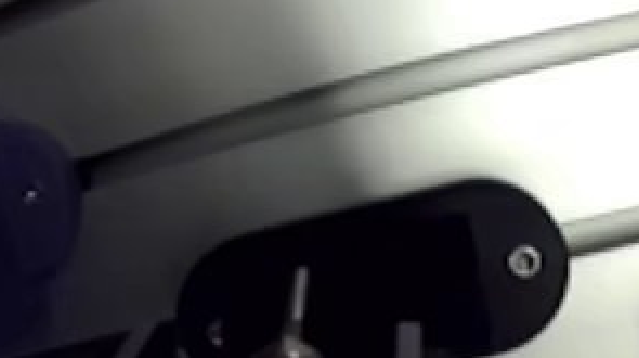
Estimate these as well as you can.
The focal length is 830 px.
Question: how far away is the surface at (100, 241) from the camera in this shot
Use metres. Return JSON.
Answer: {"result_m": 0.231}

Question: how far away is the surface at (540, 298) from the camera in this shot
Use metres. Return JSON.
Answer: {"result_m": 0.201}

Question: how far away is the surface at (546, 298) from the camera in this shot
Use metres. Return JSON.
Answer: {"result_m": 0.201}

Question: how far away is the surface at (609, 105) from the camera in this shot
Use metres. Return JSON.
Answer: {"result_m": 0.203}

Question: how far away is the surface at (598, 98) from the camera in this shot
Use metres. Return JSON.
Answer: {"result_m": 0.203}

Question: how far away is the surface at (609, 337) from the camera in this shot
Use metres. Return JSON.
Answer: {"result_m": 0.211}

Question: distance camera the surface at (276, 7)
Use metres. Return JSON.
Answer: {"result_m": 0.213}

